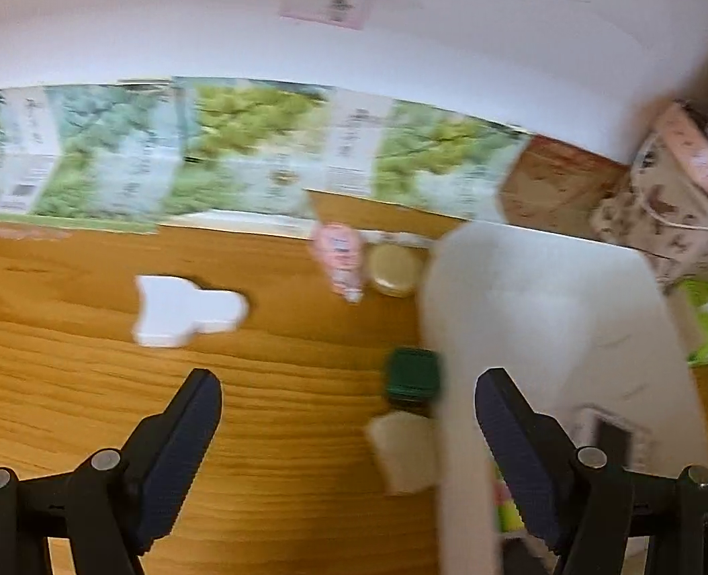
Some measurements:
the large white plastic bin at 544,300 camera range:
15.6 inches
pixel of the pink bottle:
339,253
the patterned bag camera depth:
13.7 inches
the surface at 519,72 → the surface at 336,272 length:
10.3 inches
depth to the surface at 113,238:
13.1 inches
